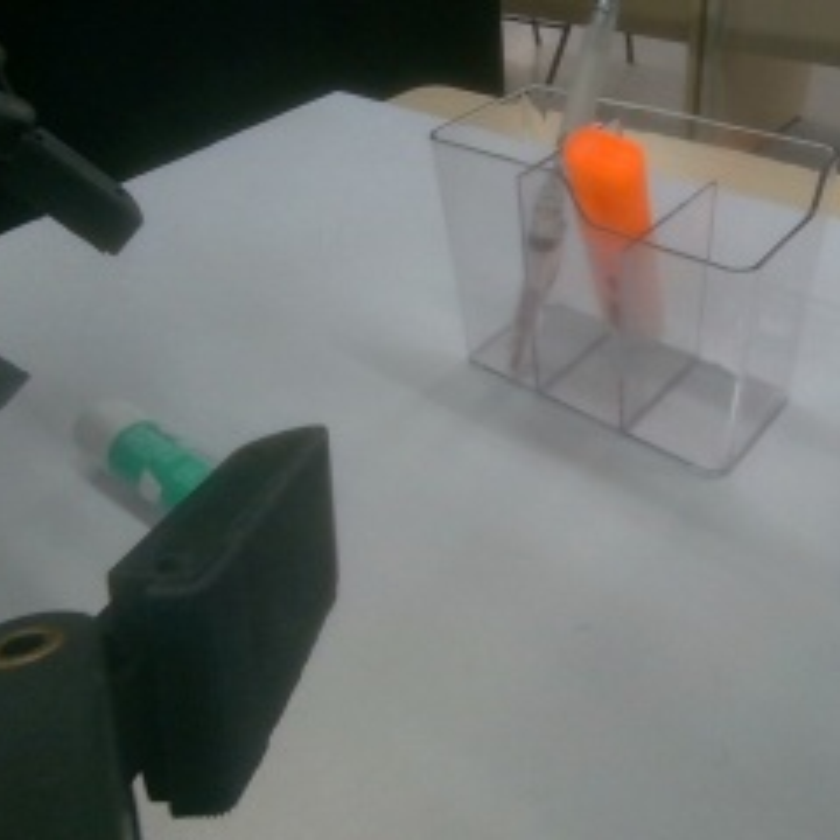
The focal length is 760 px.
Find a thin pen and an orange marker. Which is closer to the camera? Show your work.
Thin pen: at (544, 246), depth ≈ 26.1 cm
Orange marker: at (610, 201), depth ≈ 23.3 cm
Comparison: 23.3 < 26.1
Answer: orange marker
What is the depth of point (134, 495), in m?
0.290
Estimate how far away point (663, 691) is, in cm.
21.6
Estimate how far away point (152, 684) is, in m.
0.065
